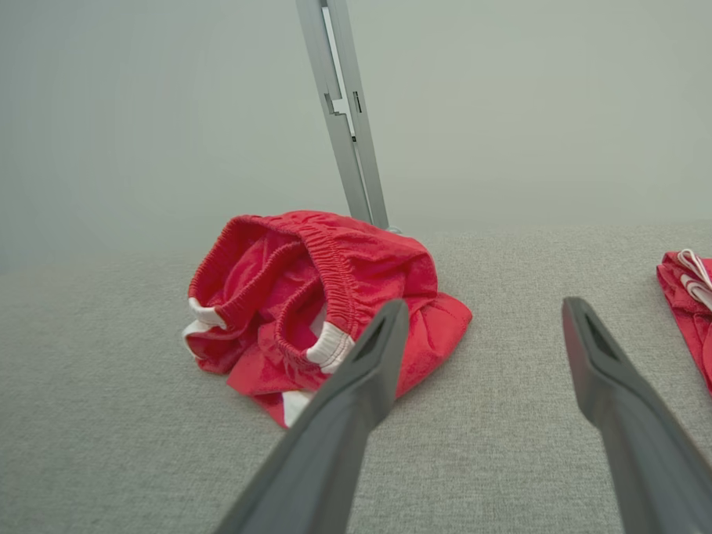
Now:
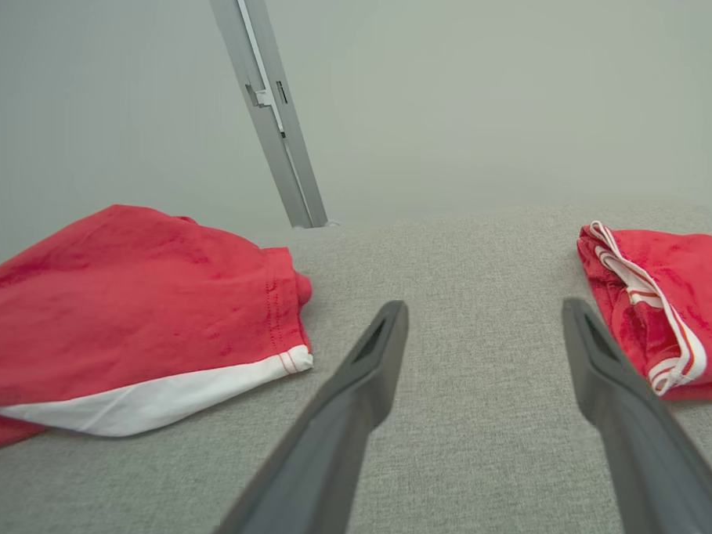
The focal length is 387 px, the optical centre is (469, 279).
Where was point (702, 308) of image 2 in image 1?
out of view
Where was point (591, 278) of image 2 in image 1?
[675, 307]
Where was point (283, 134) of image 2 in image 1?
[354, 138]
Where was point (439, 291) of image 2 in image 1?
[513, 309]
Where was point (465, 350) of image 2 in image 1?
[545, 373]
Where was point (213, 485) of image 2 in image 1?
hidden
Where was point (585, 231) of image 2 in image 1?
[670, 257]
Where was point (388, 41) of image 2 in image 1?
[461, 55]
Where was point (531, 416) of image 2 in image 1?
hidden
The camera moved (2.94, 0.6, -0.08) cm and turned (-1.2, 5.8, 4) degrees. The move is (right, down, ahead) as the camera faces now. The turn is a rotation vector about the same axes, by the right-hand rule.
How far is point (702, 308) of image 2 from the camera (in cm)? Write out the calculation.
Match in image 1: out of view, so can't triangulate
Depth ≈ 23.1 cm
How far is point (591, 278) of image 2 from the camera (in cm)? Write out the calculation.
Match in image 1: (675, 307)
Lens distortion: small
Corrected for the turn = (675, 307) rotated by (1.2, -5.8, -4) degrees = (628, 285)
Disparity in x = 628 - 591 = 37 px
Pixels from centre = 628 - 469 = 159 px
Depth = (focal length * move right - pixels from centre * move ahead) / disparity = (387 * 2.94 - 159 * (-0.08)) / 37 = (1137.78 - (-12.72)) / 37 = 1150.5 / 37 = 31.1 cm
